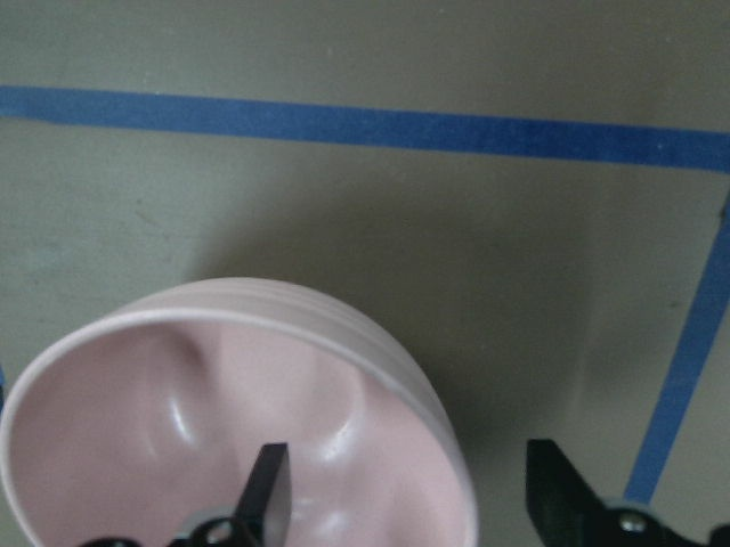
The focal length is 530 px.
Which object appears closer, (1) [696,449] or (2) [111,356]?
(2) [111,356]

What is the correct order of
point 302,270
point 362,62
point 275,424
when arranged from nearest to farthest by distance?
1. point 362,62
2. point 302,270
3. point 275,424

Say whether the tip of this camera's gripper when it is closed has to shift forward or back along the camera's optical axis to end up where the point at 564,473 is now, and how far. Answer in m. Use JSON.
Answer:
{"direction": "back", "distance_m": 0.031}

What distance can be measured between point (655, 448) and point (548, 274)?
0.076 meters

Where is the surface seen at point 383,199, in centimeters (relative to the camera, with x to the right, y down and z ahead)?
(0.5, -2.1, 15.1)

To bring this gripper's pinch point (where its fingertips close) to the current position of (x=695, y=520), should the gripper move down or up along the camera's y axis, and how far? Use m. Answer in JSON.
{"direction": "down", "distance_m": 0.030}

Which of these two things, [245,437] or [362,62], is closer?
[362,62]

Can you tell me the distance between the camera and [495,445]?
0.183m

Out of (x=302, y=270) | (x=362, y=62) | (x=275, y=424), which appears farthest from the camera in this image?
(x=275, y=424)

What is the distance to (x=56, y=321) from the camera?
18.0 cm

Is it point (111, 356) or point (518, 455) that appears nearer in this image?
point (111, 356)

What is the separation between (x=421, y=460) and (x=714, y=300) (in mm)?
97

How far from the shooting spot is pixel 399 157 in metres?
0.146

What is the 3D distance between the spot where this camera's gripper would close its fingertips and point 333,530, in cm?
3.8

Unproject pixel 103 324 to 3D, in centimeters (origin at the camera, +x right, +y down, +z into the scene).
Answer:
(-5.8, 1.1, 11.7)

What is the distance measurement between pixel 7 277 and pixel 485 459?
173 millimetres

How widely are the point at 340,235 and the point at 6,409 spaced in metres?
0.094

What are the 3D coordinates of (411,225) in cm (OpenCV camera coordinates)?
(1.3, -1.5, 15.3)

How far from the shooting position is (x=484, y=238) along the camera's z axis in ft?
0.501

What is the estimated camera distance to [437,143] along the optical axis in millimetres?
143

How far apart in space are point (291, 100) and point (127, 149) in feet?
0.167

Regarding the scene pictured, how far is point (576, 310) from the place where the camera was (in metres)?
0.159

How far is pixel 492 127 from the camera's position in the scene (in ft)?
0.459

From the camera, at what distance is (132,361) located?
15.8cm

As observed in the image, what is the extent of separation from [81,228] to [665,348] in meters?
0.184

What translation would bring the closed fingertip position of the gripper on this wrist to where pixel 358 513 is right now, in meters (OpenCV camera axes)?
(-0.015, 0.019, 0.010)

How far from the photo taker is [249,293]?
118 mm
